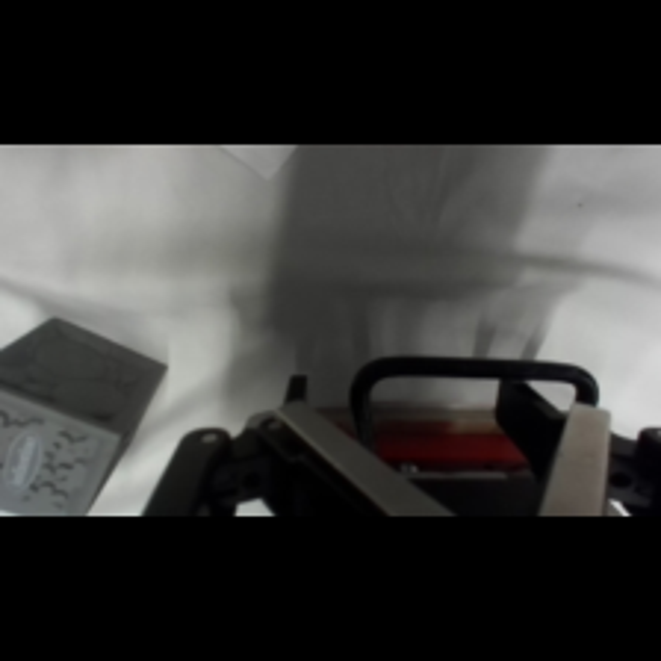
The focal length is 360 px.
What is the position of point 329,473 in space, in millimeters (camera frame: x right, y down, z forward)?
(-1, 34, 87)

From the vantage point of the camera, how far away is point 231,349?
18.0 cm

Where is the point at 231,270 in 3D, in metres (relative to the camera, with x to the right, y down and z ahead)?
(-0.046, -0.030, 0.164)

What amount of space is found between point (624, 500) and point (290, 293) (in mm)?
141

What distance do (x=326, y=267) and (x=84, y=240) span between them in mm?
105

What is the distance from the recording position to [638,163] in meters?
0.16

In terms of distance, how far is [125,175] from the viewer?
0.14 m

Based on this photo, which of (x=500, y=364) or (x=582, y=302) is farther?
(x=582, y=302)

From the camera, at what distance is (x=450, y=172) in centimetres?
15.4

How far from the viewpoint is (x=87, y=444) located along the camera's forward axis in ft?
0.45

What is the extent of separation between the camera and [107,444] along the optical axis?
5.42 inches

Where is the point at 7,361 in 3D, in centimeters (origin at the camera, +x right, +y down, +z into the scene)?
(-12.3, 1.0, 13.6)

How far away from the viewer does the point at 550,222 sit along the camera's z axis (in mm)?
166

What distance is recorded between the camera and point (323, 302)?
17.4 cm

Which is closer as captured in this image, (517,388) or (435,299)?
(517,388)

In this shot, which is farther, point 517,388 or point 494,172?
point 494,172

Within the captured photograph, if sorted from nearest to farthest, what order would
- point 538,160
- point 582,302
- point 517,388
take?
point 517,388 < point 538,160 < point 582,302

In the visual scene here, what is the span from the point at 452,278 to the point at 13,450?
0.646 ft

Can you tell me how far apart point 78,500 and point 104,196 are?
0.13 m

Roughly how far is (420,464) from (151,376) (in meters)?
0.14

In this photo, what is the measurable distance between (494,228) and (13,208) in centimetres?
20.7

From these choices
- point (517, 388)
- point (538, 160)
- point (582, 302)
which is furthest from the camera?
point (582, 302)

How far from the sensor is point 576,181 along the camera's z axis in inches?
6.27
